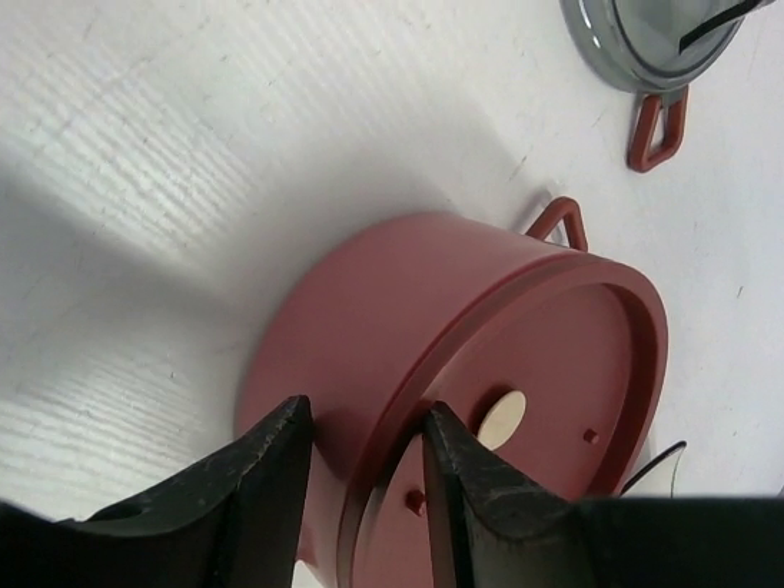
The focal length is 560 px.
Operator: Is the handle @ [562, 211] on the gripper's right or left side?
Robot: right
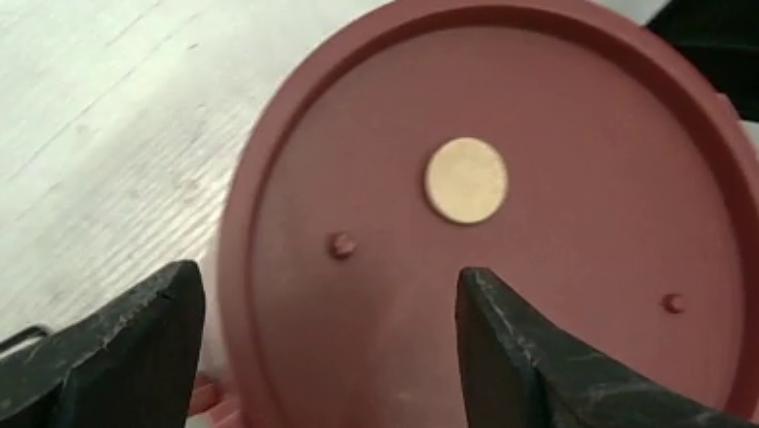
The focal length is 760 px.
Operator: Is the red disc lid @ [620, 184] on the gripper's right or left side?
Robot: right
